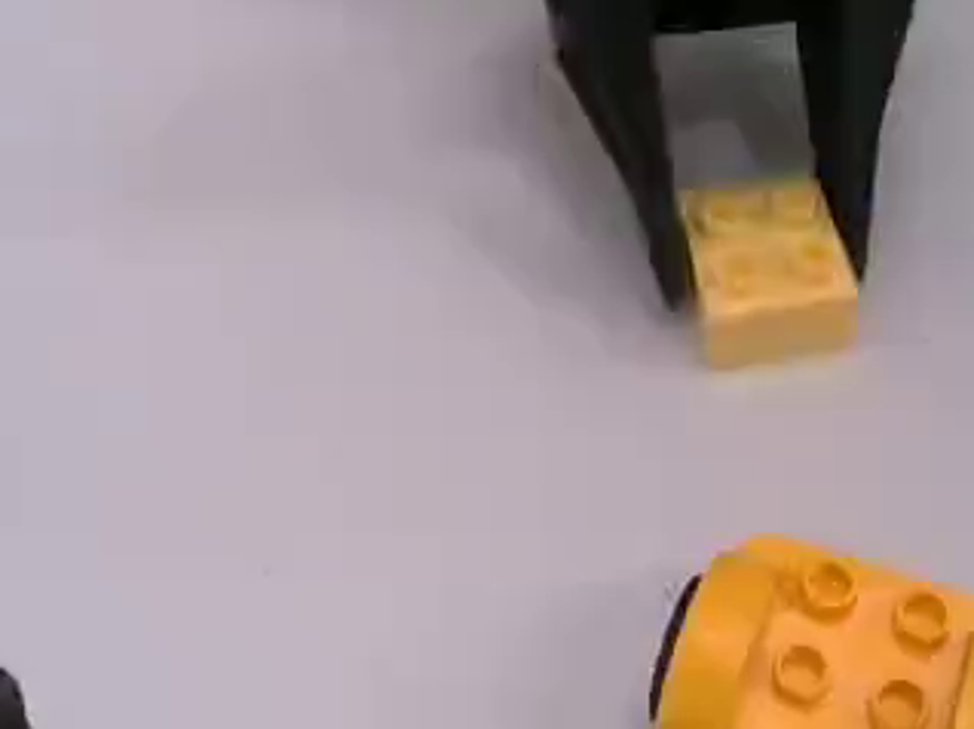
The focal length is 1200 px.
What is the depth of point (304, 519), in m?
0.244
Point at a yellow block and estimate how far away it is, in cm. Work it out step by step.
Position in the image: (767, 255)
Opposite edges: (760, 189), (786, 359)
Size in the image = √((786 − 760)² + (359 − 189)²) = 172 px
True size ≈ 3.8 cm
Distance = focal length × true size / size in the image = 1200 × 3.8 / 172 = 26.5 cm
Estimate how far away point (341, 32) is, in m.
0.344
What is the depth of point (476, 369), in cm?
26.5
